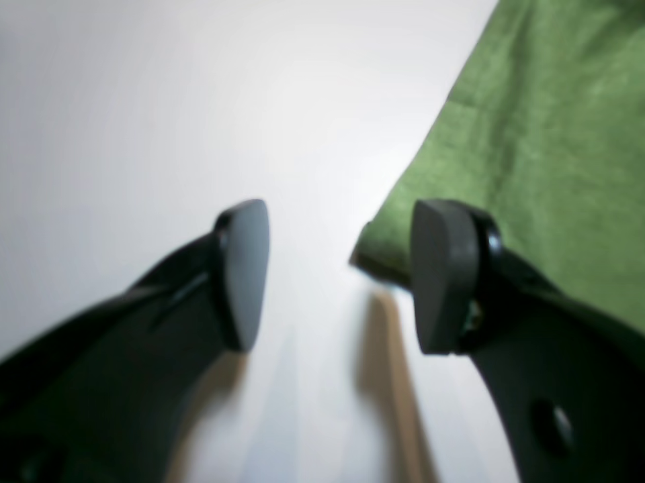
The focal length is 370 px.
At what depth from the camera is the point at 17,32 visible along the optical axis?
0.213 meters

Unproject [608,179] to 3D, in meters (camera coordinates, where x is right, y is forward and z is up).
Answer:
(0.129, 0.157, 0.028)

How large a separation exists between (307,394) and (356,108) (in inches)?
5.22

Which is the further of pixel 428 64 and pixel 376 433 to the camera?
pixel 428 64

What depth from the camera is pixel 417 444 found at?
0.132m

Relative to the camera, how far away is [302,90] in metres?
0.185

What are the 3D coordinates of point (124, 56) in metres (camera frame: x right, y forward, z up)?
(-0.105, 0.201, 0.099)

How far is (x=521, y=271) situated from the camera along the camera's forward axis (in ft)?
0.246

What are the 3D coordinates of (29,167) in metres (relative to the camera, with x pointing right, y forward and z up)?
(-0.141, 0.185, 0.036)

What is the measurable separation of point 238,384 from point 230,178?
3.57 inches

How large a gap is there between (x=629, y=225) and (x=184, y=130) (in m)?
0.209

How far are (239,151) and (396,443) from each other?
0.143 meters

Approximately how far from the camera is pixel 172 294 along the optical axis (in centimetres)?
7.2

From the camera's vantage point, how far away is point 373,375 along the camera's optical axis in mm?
141

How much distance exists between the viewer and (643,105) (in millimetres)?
166

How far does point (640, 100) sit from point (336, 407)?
201mm

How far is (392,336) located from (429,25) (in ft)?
0.535

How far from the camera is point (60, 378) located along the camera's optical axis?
0.167 ft

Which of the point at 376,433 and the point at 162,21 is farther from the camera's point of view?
the point at 162,21

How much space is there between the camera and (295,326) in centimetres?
15.0
